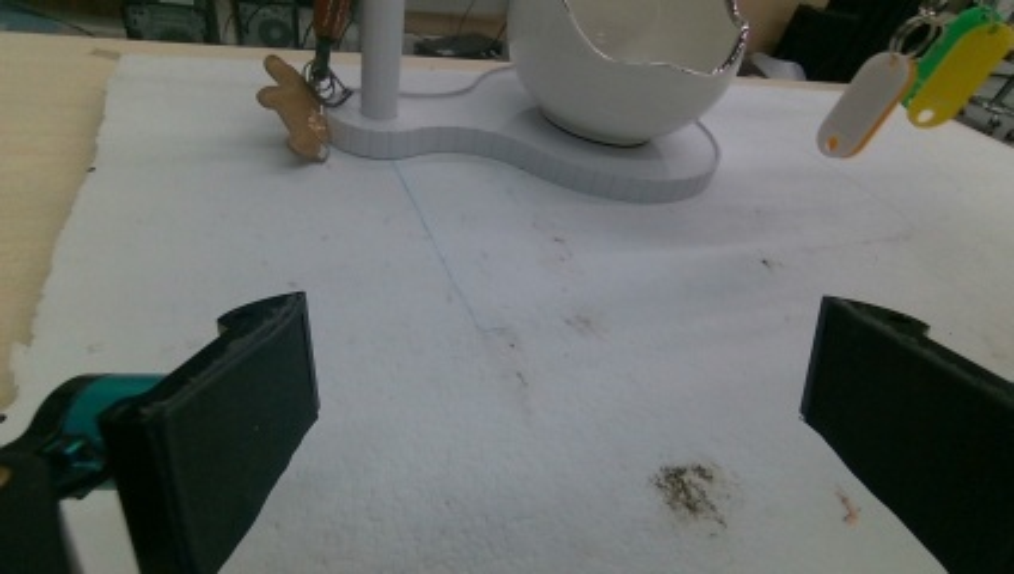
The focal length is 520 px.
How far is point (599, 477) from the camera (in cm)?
16.0
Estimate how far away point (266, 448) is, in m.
0.075
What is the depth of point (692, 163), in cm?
32.2
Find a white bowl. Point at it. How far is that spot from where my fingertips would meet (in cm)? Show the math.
Where the fingertips would meet: at (551, 321), depth: about 11.4 cm
White bowl: at (625, 65), depth: about 25.5 cm
Forward = object depth - fingertip depth = 25.5 - 11.4 = 14.1 cm
Right of the fingertips: about 4.8 cm
Down from the fingertips: about -11.6 cm
Straight-line distance = sqrt(forward^2 + right^2 + down^2) = sqrt(14.1^2 + 4.8^2 + (-11.6)^2) = 18.9 cm
